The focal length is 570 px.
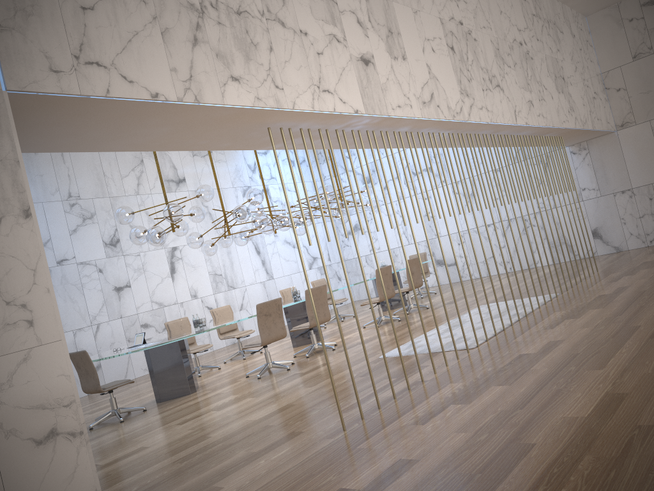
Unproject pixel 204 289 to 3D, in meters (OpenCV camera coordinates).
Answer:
(-2.83, 1.01, 13.09)

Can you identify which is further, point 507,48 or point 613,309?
point 507,48

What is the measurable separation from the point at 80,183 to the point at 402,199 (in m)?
8.10

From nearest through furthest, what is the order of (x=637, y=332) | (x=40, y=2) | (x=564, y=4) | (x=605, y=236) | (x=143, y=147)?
1. (x=40, y=2)
2. (x=143, y=147)
3. (x=637, y=332)
4. (x=564, y=4)
5. (x=605, y=236)

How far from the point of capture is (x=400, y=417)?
4380 millimetres

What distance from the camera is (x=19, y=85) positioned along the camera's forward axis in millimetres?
2820

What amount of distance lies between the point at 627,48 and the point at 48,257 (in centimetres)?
1216

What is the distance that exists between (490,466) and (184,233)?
7.06 meters

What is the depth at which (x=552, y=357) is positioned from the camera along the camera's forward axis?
501 centimetres

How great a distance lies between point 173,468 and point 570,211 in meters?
10.8

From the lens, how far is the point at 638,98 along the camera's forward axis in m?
11.5

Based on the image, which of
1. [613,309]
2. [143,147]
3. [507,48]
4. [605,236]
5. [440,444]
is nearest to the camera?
[440,444]

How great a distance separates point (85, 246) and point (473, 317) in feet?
24.9

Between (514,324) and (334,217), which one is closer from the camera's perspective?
(514,324)

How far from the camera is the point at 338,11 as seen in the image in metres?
5.06

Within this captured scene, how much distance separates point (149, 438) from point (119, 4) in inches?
168

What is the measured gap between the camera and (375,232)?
16187 mm

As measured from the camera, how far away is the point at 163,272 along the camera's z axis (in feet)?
40.6

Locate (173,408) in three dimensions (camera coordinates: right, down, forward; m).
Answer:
(-1.94, 2.06, 7.17)

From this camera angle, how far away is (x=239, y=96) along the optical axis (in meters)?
3.93

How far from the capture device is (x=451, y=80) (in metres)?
6.50

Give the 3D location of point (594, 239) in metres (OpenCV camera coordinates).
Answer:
(5.89, -0.13, 12.44)

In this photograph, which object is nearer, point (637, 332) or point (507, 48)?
point (637, 332)
